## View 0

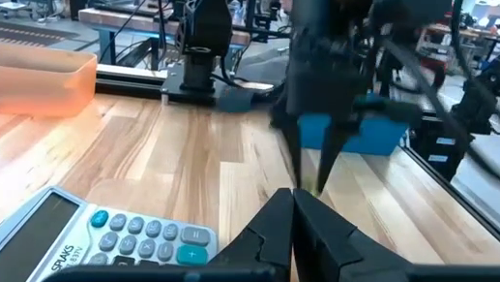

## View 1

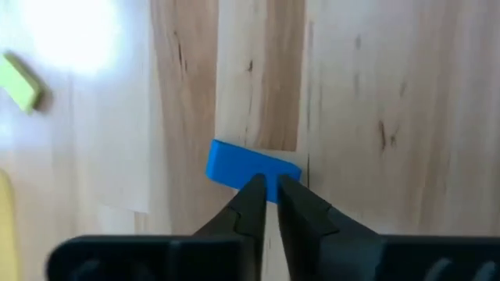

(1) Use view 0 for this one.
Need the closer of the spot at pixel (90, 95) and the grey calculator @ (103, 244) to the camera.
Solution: The grey calculator @ (103, 244) is in front.
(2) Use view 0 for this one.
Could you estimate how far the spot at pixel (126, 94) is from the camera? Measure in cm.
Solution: It's roughly 58.4 cm from the lens.
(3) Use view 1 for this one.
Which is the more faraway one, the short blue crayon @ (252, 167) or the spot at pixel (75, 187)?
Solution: I think the spot at pixel (75, 187).
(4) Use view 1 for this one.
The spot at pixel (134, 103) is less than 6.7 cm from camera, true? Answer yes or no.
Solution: No
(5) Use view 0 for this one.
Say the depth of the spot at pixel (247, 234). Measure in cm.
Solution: Estimated at 7.0 cm.
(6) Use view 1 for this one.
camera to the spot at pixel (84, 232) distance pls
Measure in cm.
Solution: It's about 17.3 cm away.
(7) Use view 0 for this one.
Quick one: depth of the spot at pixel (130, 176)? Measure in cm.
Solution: About 36.2 cm.
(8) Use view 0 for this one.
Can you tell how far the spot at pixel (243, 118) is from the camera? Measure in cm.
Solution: 56.3 cm, roughly.
